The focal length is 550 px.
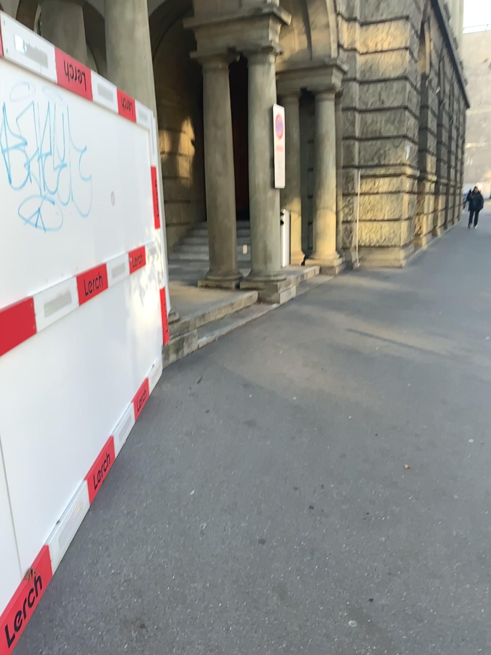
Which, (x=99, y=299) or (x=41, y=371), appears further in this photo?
(x=99, y=299)

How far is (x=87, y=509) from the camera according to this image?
2.69m

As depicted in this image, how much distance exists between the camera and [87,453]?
273 cm

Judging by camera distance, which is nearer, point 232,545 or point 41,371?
point 41,371

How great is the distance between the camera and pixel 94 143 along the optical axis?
9.64 feet

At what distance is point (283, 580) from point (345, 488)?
783 mm

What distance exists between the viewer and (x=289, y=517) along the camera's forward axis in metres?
2.61

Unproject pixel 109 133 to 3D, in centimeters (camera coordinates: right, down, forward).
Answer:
(-80, -111, 324)

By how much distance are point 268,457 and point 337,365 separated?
69.3 inches

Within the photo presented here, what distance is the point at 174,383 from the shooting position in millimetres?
4469

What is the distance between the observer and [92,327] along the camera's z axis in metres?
2.89

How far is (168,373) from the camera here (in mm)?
4723

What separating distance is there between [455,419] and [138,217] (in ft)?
8.74

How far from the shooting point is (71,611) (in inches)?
80.5

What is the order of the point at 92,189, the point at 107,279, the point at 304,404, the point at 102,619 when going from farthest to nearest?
the point at 304,404 > the point at 107,279 > the point at 92,189 > the point at 102,619

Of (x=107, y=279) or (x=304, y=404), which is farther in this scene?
(x=304, y=404)

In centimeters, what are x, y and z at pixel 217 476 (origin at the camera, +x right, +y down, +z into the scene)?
(-15, 86, 300)

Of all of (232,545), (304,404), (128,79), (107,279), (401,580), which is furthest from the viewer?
(128,79)

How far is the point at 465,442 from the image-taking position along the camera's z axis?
131 inches

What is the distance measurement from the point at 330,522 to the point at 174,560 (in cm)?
75

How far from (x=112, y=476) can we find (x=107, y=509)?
0.33 meters

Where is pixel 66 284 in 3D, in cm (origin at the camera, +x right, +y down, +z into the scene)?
(-82, -17, 251)

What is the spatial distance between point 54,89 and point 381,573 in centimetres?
245
